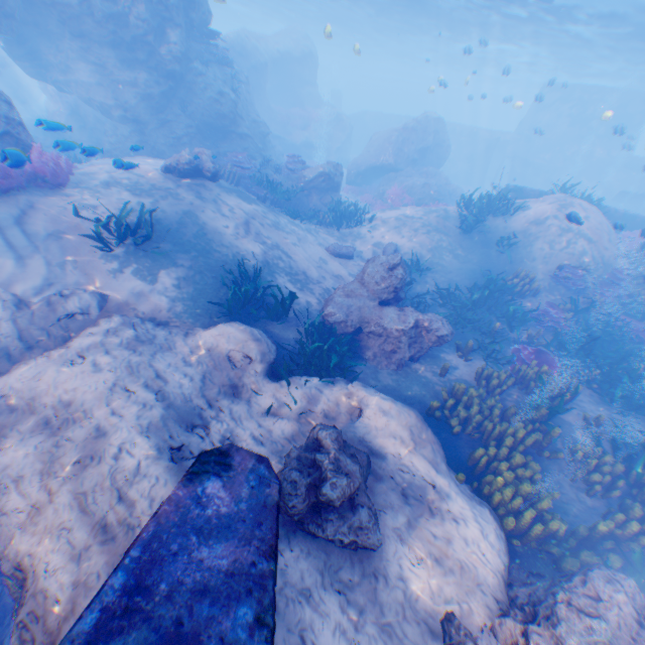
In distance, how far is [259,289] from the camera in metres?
8.98

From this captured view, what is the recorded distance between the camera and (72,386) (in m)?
5.28

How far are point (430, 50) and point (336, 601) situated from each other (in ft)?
176

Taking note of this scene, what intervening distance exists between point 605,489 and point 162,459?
8163mm

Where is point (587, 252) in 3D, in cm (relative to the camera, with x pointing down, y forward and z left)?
(-278, 1281, -1051)

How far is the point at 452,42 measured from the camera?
3428 centimetres

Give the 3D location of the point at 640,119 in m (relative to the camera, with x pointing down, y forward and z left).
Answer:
(-18.88, 29.98, -29.56)

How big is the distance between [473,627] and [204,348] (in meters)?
6.05

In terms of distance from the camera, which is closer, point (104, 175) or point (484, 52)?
point (104, 175)

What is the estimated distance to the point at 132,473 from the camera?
4.21 metres

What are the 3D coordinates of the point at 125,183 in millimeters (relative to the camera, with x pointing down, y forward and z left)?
(-4287, 9977, 6095)

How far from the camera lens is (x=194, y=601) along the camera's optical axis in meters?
2.45

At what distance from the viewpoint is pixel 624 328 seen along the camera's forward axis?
11.1 metres

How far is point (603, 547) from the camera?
5191mm

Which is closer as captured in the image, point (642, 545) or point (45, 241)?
point (642, 545)

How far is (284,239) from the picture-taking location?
11406 millimetres

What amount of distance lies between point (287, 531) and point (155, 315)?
211 inches

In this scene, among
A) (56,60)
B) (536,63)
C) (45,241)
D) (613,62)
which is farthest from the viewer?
(536,63)

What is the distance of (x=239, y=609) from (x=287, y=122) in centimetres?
3380

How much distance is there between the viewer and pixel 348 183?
23.4 meters

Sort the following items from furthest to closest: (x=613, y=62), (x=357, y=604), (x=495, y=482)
1. (x=613, y=62)
2. (x=495, y=482)
3. (x=357, y=604)

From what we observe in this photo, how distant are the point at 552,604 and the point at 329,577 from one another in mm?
2579

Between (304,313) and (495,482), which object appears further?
(304,313)
